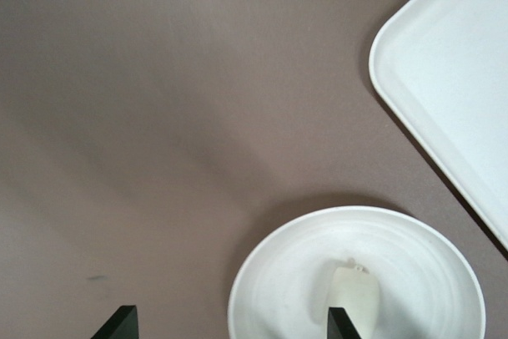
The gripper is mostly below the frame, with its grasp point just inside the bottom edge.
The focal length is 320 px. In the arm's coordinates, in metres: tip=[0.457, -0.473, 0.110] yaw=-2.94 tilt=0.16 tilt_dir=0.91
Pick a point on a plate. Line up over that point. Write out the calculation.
Plate: at (430, 321)
Going straight down, the gripper lands at: (254, 260)
Offset right in the image ≈ 0.144 m
Offset up in the image ≈ -0.056 m
Image right, in the arm's axes = (cos(yaw), sin(yaw)) = (cos(-2.94), sin(-2.94)) = (-0.980, -0.200)
Image up, in the arm's axes = (-sin(yaw), cos(yaw)) = (0.200, -0.980)
Move = offset right × image right + offset up × image up = 0.144 × (-0.980, -0.200) + (-0.056) × (0.200, -0.980) = (-0.152, 0.026) m
Target = tip + move = (0.457, -0.473) + (-0.152, 0.026) = (0.305, -0.447) m
Length of the move = √((-0.152)² + 0.026²) = 0.154 m
Lined up before moving (within 0.02 m)? 0.154 ≥ 0.02, so no
